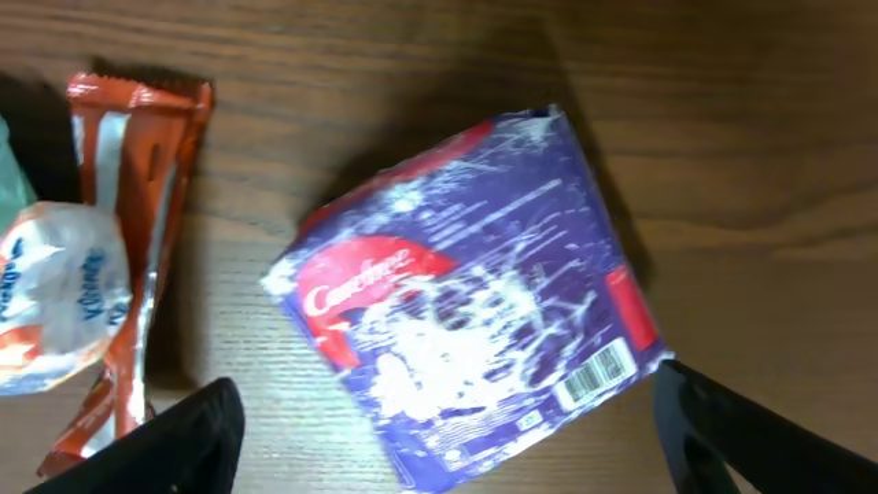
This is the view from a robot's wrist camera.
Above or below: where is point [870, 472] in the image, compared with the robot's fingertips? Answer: Below.
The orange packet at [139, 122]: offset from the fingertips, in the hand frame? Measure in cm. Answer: Left: 11.6 cm; up: 4.3 cm; forward: 10.4 cm.
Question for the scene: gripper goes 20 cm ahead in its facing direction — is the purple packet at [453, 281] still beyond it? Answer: No.
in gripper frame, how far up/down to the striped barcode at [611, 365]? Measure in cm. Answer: Down: 4.0 cm.
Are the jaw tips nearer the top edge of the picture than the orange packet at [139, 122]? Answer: No.
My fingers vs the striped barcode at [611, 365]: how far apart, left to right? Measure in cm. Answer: Right: 6.7 cm.
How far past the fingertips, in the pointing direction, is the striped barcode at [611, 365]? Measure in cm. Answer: 6.3 cm.
